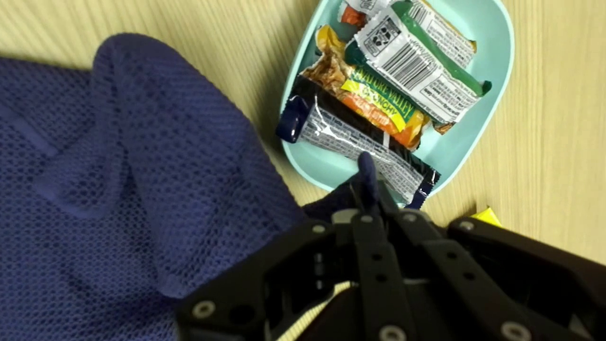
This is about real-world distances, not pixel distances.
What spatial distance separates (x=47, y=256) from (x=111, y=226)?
0.04m

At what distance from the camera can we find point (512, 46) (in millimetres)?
282

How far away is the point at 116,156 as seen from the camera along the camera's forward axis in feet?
0.69

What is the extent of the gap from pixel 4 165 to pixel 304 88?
0.19 metres

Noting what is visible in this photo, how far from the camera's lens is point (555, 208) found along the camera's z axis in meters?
0.44

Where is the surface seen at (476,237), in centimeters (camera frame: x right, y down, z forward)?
(5.6, 2.4, 11.5)

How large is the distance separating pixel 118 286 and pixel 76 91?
137mm

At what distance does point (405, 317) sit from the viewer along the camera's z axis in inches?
2.89

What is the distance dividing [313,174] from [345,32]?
0.353 feet

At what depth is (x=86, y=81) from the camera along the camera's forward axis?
21.4 centimetres

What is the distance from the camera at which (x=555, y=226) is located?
45.6 cm

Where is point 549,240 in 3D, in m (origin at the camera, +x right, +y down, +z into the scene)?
(0.328, 0.099, 0.465)

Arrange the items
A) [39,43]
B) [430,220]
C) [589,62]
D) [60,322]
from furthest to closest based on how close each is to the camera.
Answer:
[589,62] → [60,322] → [39,43] → [430,220]

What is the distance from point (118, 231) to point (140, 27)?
0.14 m

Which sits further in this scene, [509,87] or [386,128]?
[509,87]

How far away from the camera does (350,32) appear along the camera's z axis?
247 mm

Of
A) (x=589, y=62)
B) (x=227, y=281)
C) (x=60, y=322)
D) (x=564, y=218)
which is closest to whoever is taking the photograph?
(x=227, y=281)

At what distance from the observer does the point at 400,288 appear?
8.2 cm

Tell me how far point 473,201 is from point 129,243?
1.120ft

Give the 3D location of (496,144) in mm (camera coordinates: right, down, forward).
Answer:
(200, -23, 363)

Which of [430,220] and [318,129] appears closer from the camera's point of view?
[430,220]

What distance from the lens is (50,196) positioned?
0.22 metres

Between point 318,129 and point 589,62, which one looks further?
point 589,62
